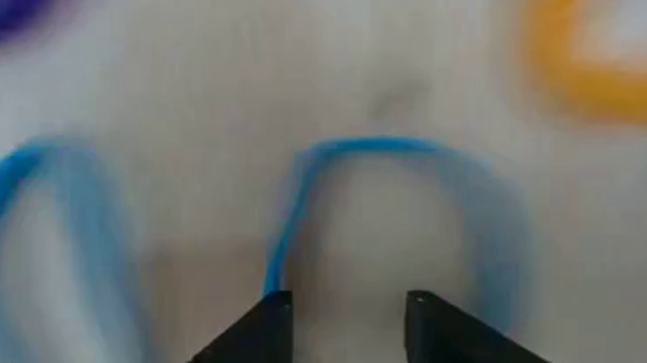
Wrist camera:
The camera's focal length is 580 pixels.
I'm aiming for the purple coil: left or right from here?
left
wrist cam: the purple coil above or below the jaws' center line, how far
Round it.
up 0.06 metres
